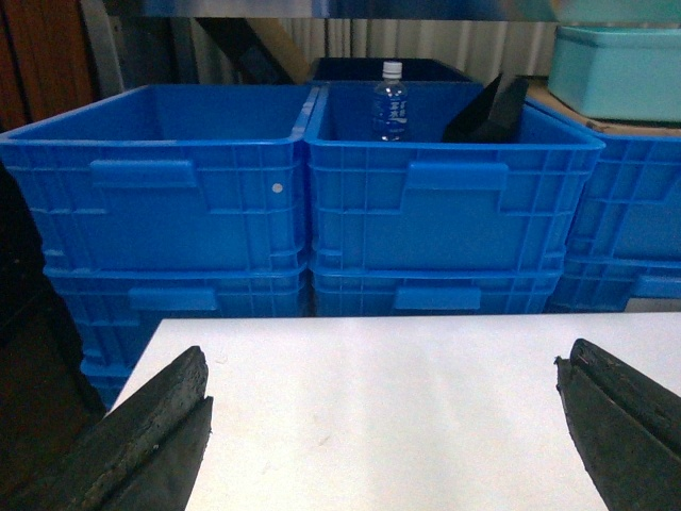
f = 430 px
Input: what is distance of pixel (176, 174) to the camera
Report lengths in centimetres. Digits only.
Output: 43.2
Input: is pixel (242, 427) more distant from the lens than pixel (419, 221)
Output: No
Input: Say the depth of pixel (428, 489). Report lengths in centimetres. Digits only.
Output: 33.9
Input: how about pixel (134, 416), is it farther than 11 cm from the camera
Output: No
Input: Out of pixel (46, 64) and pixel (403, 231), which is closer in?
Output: pixel (403, 231)
